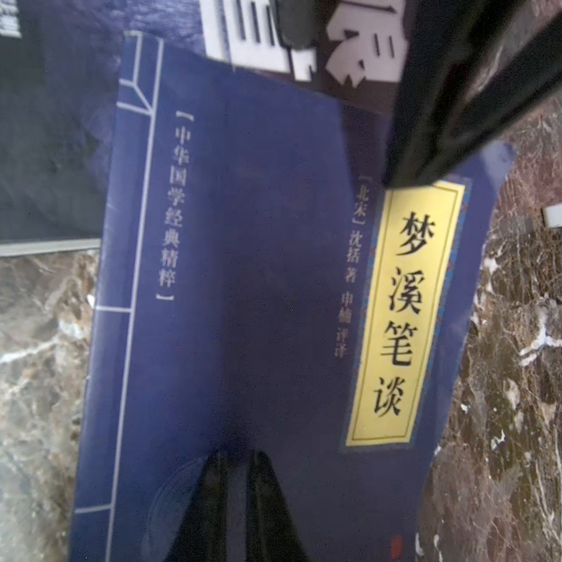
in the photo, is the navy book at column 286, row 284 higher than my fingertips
Yes.
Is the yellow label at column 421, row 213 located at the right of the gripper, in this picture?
Yes.
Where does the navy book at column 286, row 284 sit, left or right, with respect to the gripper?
Hmm, right.
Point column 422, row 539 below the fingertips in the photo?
Yes.
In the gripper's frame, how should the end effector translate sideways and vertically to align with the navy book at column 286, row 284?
Move 1.8 cm right and 4.5 cm up.
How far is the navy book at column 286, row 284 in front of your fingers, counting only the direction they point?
Something like 2.6 cm.
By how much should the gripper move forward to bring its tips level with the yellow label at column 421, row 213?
I'd say 4.7 cm.
